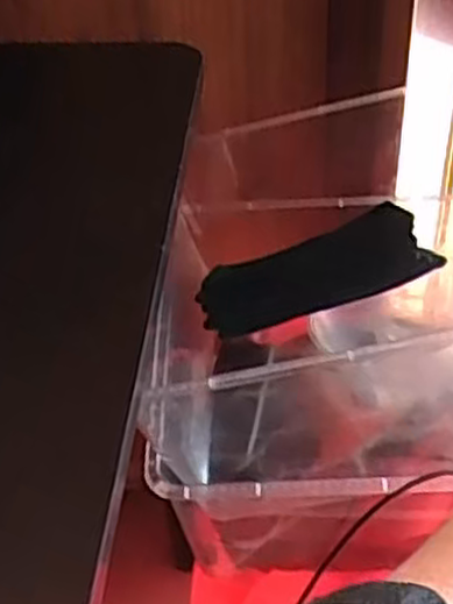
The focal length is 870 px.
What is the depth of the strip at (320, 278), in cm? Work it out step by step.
Opposite edges: (204, 317), (416, 237)
True size ≈ 18.9 cm
Size in pixels = sqrt((416 - 204)^2 + (317 - 237)^2) = 227 px
Depth = focal length * true size / size in pixels = 870 * 18.9 / 227 = 72.4 cm
